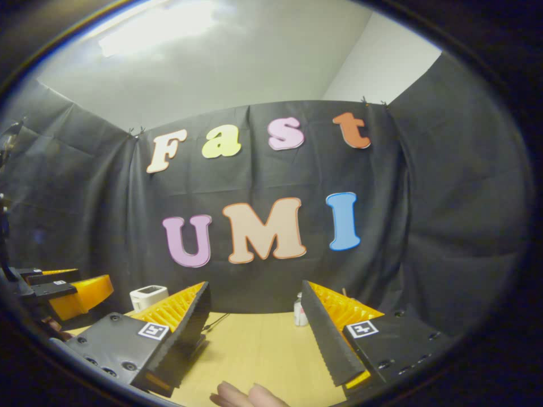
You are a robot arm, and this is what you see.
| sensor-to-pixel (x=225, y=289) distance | 78 centimetres |
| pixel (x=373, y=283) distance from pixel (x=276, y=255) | 54 centimetres |
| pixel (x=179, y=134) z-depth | 94 centimetres |
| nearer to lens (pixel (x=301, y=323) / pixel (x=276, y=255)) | pixel (x=301, y=323) |
